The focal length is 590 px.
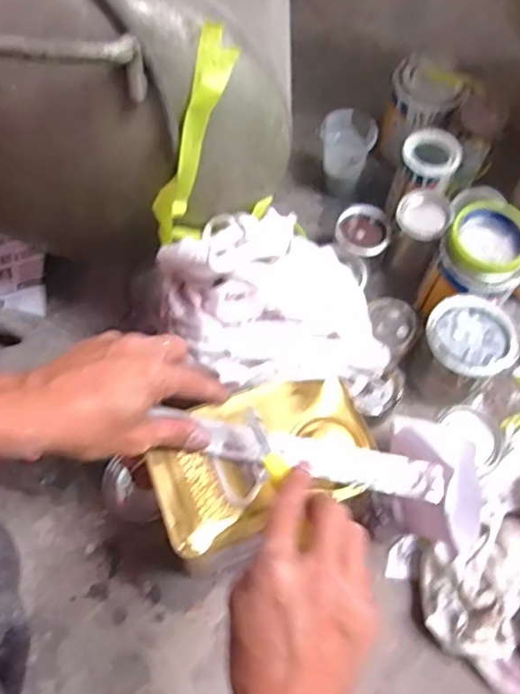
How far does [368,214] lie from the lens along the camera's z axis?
0.789 meters

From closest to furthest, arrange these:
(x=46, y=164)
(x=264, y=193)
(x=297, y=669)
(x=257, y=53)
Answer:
(x=297, y=669) → (x=257, y=53) → (x=46, y=164) → (x=264, y=193)

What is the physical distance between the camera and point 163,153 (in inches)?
18.95

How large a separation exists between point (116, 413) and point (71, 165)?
247 millimetres

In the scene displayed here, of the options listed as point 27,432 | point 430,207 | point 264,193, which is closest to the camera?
point 27,432

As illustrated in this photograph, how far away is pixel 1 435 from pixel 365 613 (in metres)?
0.232

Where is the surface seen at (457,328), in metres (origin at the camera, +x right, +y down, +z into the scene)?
(0.231, -0.022, 0.684)

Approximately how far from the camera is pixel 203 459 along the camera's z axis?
0.447m

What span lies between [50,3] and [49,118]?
8.9cm

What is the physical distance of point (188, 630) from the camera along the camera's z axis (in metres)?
0.624

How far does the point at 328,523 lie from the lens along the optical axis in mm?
350

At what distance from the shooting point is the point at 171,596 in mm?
636

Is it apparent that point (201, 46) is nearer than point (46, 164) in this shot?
Yes

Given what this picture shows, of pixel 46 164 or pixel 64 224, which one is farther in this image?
pixel 64 224

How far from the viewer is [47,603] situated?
64.1cm

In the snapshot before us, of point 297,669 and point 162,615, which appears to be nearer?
point 297,669

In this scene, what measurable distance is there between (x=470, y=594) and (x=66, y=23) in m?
0.618

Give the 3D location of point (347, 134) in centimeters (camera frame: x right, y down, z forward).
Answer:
(12.5, -30.5, 83.8)

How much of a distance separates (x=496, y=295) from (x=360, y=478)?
0.354 metres

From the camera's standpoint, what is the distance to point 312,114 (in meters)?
0.974

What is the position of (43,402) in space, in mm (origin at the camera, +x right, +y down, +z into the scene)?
(-131, 34, 357)

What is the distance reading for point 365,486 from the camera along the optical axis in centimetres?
44.5

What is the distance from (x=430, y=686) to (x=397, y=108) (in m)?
0.729
